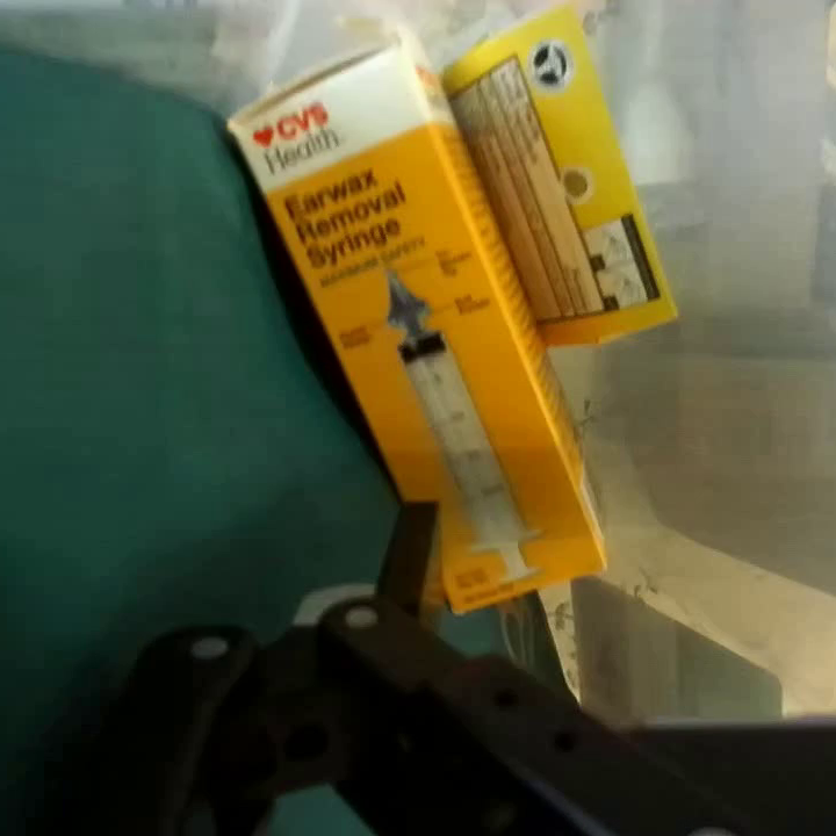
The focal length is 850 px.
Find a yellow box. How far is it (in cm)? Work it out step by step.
Pixel: (351, 141)
Endpoints: (318, 72), (555, 582)
Span in the image = sqrt((555 - 318)**2 + (582 - 72)**2) = 562 px
True span ~ 13.2 cm
Distance = focal length * true span / span in the image = 850 * 13.2 / 562 = 20.0 cm
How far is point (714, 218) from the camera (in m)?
0.371
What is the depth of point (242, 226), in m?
0.185
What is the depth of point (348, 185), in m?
0.194
